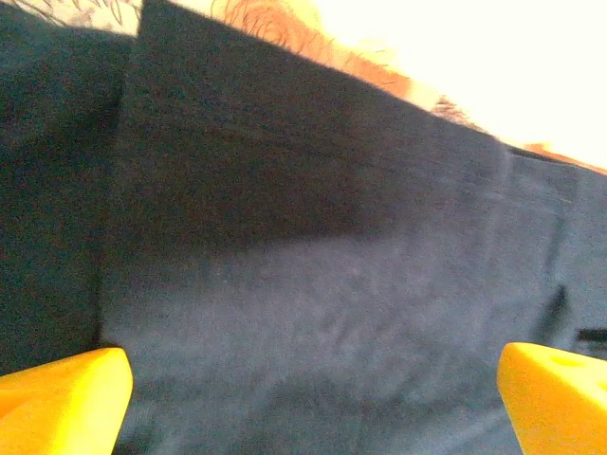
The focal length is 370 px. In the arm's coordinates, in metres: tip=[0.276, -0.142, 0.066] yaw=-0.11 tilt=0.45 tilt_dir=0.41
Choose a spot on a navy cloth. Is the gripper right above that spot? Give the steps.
Navy cloth: pixel (313, 260)
Spot straight below the gripper: (281, 319)
Offset right in the picture ≈ 0.013 m
Offset up in the picture ≈ 0.017 m
Picture right, in the arm's axes = (cos(yaw), sin(yaw)) = (cos(-0.11), sin(-0.11)) = (0.994, -0.110)
Picture up, in the arm's axes = (-sin(yaw), cos(yaw)) = (0.110, 0.994)
Move = offset right × picture right + offset up × picture up = 0.013 × (0.994, -0.110) + 0.017 × (0.110, 0.994) = (0.015, 0.015) m
New position = tip + move = (0.276, -0.142) + (0.015, 0.015) = (0.291, -0.127) m
Distance to move = √(0.015² + 0.015²) = 0.021 m
Lined up (within 0.02 m)? 0.021 ≥ 0.02, so no
